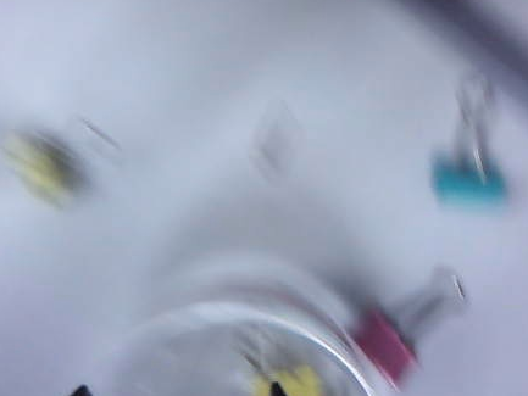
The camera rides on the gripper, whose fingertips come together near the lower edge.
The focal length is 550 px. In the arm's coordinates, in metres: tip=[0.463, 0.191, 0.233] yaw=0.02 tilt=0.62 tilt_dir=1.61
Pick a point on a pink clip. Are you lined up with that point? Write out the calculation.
Pink clip: at (388, 342)
Going straight down, the gripper lands at: (224, 288)
Error right in the picture ≈ 0.068 m
Error up in the picture ≈ -0.019 m
Picture right, in the arm's axes = (cos(yaw), sin(yaw)) = (cos(0.02), sin(0.02)) = (1.000, 0.020)
Picture up, in the arm's axes = (-sin(yaw), cos(yaw)) = (-0.020, 1.000)
Move = error right × picture right + error up × picture up = 0.068 × (1.000, 0.020) + (-0.019) × (-0.020, 1.000) = (0.068, -0.018) m
Target = tip + move = (0.463, 0.191) + (0.068, -0.018) = (0.531, 0.173) m
Length of the move = √(0.068² + (-0.018)²) = 0.070 m
Lined up (within 0.02 m)? 0.070 ≥ 0.02, so no
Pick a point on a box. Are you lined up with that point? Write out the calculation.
Box: at (205, 374)
Going straight down, the gripper lands at: (224, 288)
Error right in the picture ≈ -0.007 m
Error up in the picture ≈ -0.036 m
Picture right, in the arm's axes = (cos(yaw), sin(yaw)) = (cos(0.02), sin(0.02)) = (1.000, 0.020)
Picture up, in the arm's axes = (-sin(yaw), cos(yaw)) = (-0.020, 1.000)
Move = error right × picture right + error up × picture up = -0.007 × (1.000, 0.020) + (-0.036) × (-0.020, 1.000) = (-0.006, -0.036) m
Target = tip + move = (0.463, 0.191) + (-0.006, -0.036) = (0.457, 0.155) m
Length of the move = √((-0.006)² + (-0.036)²) = 0.036 m
Lined up (within 0.02 m)? 0.036 ≥ 0.02, so no
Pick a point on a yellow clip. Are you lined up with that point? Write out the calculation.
Yellow clip: at (46, 165)
Going straight down, the gripper lands at: (224, 288)
Error right in the picture ≈ -0.077 m
Error up in the picture ≈ 0.052 m
Picture right, in the arm's axes = (cos(yaw), sin(yaw)) = (cos(0.02), sin(0.02)) = (1.000, 0.020)
Picture up, in the arm's axes = (-sin(yaw), cos(yaw)) = (-0.020, 1.000)
Move = error right × picture right + error up × picture up = -0.077 × (1.000, 0.020) + 0.052 × (-0.020, 1.000) = (-0.078, 0.050) m
Target = tip + move = (0.463, 0.191) + (-0.078, 0.050) = (0.385, 0.241) m
Length of the move = √((-0.078)² + 0.050²) = 0.093 m
Lined up (within 0.02 m)? 0.093 ≥ 0.02, so no
